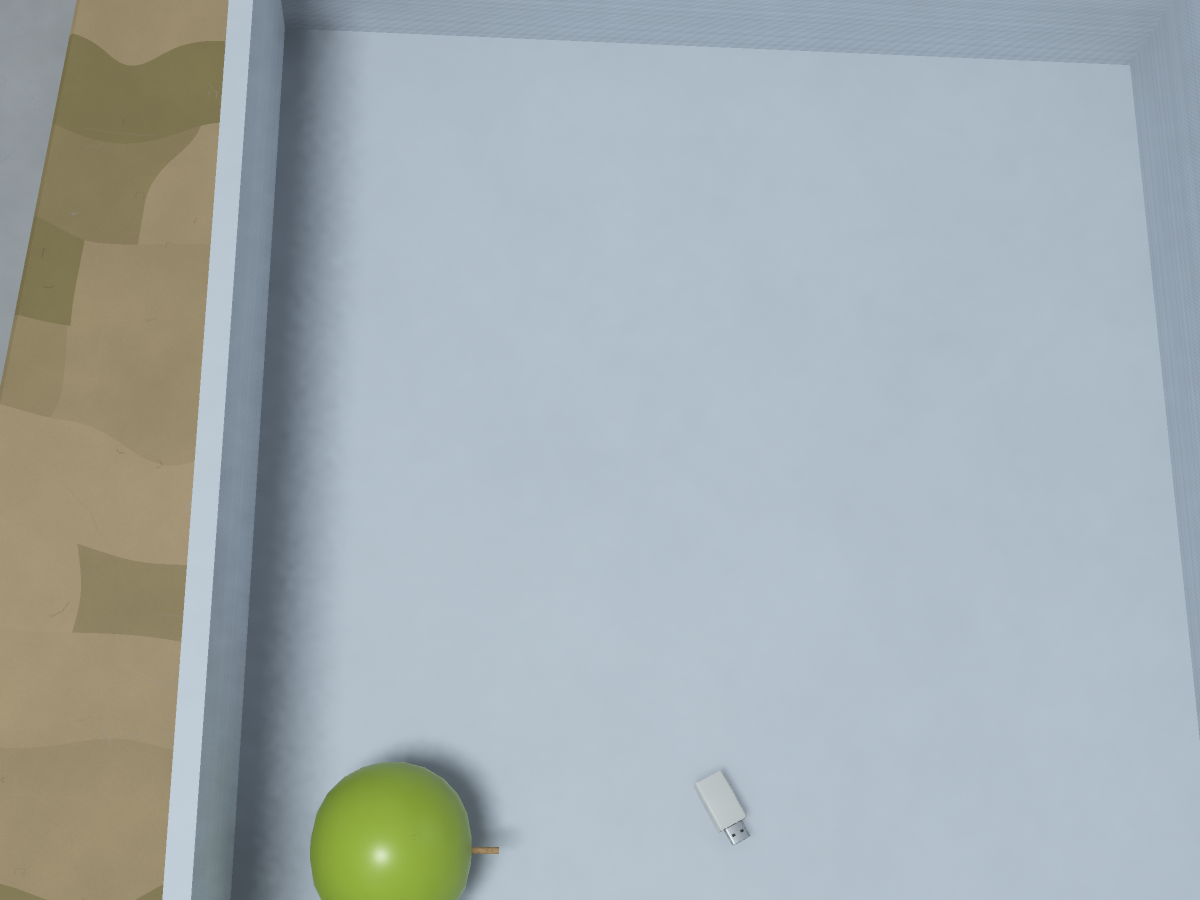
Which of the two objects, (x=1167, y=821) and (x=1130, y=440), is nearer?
(x=1167, y=821)

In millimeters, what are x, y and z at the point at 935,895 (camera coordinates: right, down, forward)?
(130, 173, 740)

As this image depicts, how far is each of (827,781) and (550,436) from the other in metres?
0.179

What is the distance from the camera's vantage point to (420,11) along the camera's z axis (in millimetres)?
828

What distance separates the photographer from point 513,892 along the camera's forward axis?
0.727 m

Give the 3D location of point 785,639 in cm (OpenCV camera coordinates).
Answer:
(7.5, 7.6, 76.8)

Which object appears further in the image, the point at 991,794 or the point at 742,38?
the point at 742,38

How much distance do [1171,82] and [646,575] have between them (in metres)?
0.312

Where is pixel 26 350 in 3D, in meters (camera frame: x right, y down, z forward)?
(-0.236, -0.041, 0.785)

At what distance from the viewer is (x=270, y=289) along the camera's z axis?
2.623 ft

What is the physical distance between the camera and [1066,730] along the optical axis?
2.511 feet

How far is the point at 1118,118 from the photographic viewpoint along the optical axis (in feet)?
2.822

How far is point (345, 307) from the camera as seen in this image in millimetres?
800

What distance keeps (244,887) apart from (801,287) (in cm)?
33.8

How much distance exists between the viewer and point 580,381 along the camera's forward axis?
2.616ft

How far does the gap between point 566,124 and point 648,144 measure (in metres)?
0.037

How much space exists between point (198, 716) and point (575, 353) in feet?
0.823

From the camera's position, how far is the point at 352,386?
0.788m

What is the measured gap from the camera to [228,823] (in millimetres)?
703

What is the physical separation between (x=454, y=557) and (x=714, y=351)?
0.142 metres
